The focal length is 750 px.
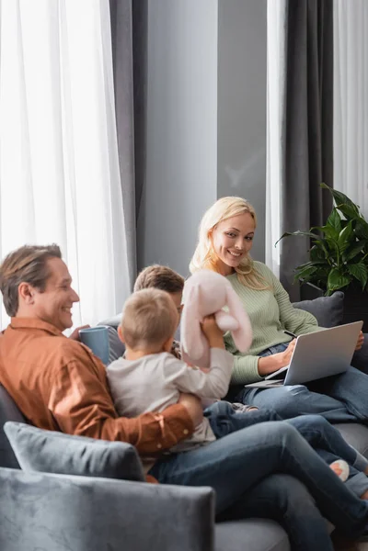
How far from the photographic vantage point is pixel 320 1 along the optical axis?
4.57 meters

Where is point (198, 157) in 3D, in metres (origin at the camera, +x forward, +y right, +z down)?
(3.85, 0.07, -0.61)

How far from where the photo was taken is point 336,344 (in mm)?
2695

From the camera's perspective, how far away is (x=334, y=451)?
227 cm

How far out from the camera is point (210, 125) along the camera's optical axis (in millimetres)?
3797

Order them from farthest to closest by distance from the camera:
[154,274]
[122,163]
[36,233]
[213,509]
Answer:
[122,163], [36,233], [154,274], [213,509]

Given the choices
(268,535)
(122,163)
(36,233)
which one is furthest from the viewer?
(122,163)

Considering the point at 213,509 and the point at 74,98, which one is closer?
the point at 213,509

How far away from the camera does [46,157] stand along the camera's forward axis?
9.63ft

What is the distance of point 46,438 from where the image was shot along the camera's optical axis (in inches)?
63.1

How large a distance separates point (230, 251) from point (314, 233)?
1.72 metres

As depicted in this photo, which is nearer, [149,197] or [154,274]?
[154,274]

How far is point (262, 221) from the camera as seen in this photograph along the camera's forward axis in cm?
409

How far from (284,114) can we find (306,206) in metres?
0.55

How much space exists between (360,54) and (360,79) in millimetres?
170

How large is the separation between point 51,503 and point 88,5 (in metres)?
2.30

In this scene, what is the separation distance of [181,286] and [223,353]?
1.54 ft

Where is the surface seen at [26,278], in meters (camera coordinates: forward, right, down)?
(1.86, -0.39, 0.01)

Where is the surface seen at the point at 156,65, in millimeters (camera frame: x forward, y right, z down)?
(3908, -142, -1101)

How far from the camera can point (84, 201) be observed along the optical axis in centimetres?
322

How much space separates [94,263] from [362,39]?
297 cm

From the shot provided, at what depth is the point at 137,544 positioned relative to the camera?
59.6 inches

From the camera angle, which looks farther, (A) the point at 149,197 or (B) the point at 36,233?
(A) the point at 149,197
